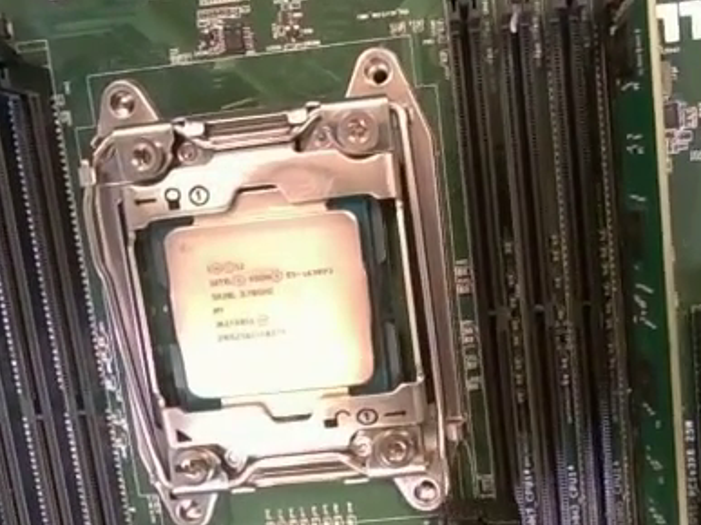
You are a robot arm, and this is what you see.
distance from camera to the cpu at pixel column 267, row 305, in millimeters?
Roughly 155 millimeters.
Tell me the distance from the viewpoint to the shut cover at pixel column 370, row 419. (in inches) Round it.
Approximately 6 inches.
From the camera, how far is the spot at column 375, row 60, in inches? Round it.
Roughly 6 inches from the viewpoint.
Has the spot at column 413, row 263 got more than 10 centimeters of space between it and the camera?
yes
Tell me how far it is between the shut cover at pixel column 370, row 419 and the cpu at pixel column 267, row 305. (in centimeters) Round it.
The distance is about 3 centimeters.
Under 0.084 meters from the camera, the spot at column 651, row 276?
no
